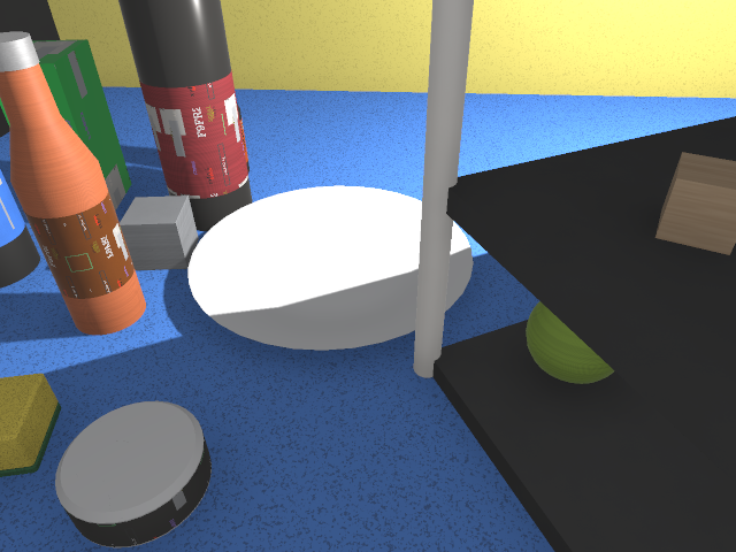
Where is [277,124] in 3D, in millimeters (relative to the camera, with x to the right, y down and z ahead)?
(-139, -232, 837)

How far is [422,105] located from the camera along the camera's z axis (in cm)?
89.6

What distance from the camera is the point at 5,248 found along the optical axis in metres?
0.505

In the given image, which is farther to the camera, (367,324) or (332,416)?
(367,324)

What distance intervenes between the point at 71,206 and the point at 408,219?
321 mm

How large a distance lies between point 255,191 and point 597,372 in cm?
45.2

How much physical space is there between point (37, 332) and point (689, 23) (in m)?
0.972

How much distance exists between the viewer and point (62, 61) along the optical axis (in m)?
0.525

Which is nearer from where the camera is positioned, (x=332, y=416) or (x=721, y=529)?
(x=721, y=529)

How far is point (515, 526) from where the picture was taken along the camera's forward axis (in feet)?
1.064

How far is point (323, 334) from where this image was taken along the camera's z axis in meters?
0.440

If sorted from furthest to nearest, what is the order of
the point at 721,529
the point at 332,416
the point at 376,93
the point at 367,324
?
the point at 376,93
the point at 367,324
the point at 332,416
the point at 721,529

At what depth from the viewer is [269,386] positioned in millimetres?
414

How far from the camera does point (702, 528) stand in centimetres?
30.4

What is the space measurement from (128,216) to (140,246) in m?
0.030

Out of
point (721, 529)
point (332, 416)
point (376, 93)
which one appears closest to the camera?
point (721, 529)

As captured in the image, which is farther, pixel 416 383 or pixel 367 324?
pixel 367 324

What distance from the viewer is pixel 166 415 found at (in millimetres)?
350

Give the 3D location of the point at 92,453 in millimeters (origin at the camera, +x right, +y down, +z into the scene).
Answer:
(-166, 107, 328)

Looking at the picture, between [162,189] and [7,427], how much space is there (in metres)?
0.390

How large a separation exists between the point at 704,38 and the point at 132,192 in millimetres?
879

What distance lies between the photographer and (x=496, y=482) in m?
0.347

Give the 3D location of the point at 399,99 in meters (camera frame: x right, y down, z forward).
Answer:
(0.053, -0.298, 0.920)
